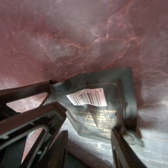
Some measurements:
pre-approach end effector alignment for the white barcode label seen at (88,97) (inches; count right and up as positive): 0.0, 1.4
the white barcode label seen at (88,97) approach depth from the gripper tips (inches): 0.5
